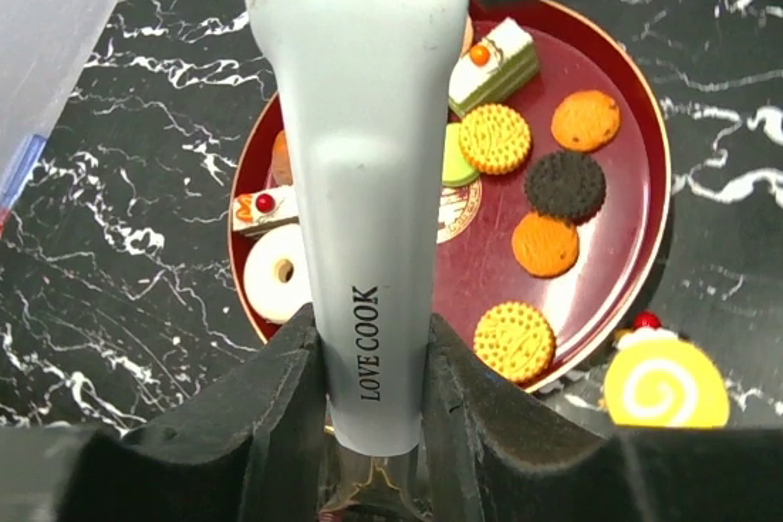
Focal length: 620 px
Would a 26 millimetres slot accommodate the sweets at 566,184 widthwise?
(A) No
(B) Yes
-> (A)
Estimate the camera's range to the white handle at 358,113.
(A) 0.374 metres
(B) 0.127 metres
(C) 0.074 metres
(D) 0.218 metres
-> (C)
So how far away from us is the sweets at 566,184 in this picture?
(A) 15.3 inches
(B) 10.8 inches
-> (A)
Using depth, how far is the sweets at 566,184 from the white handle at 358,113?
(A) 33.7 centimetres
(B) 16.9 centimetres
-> (A)
